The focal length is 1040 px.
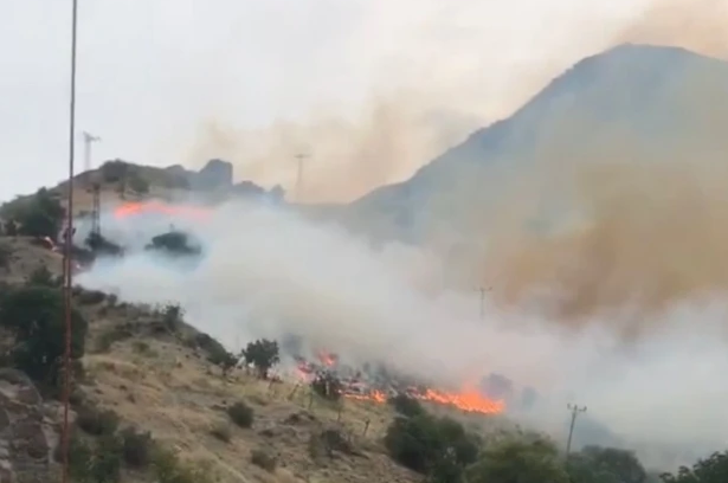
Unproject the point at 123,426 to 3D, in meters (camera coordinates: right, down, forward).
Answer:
(-13.03, 10.04, 56.13)

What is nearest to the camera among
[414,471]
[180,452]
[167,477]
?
[167,477]

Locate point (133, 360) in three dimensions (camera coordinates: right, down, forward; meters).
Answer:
(-17.37, 8.95, 77.82)

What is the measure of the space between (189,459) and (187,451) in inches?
91.9

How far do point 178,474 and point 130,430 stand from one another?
8303 mm

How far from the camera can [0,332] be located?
231 feet

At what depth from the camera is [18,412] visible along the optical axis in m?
50.2

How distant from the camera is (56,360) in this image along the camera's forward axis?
60.0m

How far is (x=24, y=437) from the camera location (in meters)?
48.5

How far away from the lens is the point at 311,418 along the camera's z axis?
7168 cm

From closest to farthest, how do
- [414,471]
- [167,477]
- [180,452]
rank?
[167,477] → [180,452] → [414,471]

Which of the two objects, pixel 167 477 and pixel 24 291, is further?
pixel 24 291

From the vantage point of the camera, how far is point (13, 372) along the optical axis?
55.1 m

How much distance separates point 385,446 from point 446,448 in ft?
14.4

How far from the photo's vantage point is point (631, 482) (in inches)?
3112

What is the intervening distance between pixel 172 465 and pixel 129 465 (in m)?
3.52

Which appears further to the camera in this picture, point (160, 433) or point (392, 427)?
point (392, 427)

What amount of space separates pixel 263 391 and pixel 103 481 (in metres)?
33.6

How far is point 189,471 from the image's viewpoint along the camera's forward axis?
49244 mm

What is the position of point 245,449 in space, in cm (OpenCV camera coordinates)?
(-708, 1242, 6199)

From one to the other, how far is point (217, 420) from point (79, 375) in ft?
29.5

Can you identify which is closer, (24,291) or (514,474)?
(514,474)

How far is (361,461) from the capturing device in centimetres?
6718
